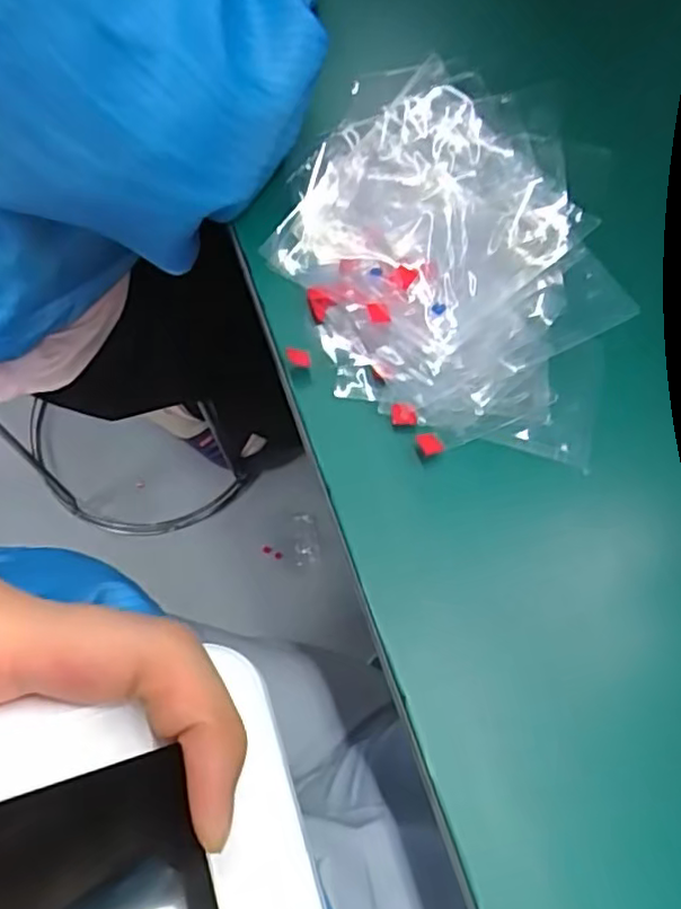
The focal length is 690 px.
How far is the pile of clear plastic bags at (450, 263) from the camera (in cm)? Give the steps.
Endpoints: (432, 57), (432, 456)
Physical span ≈ 16.4 cm
Span in pixels = 456 − 57 = 399 px
Distance from the camera = focal length × physical span / span in pixels = 690 × 16.4 / 399 = 28.4 cm
